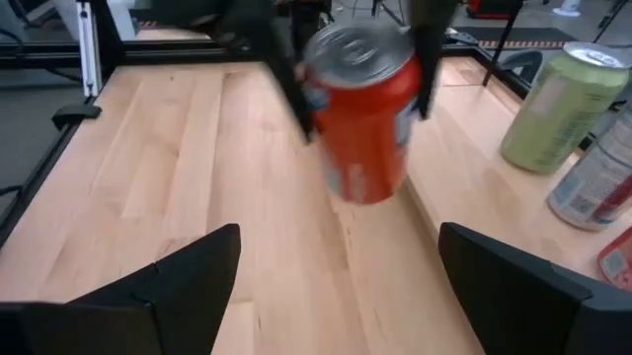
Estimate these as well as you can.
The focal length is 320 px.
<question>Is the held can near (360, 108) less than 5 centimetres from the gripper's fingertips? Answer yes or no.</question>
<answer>no</answer>
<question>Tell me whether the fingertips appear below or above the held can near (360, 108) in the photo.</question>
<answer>below</answer>
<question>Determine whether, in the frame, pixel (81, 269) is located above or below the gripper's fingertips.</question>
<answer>below</answer>
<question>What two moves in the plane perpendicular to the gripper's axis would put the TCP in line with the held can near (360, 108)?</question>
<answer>1.3 centimetres to the right, 3.3 centimetres up</answer>
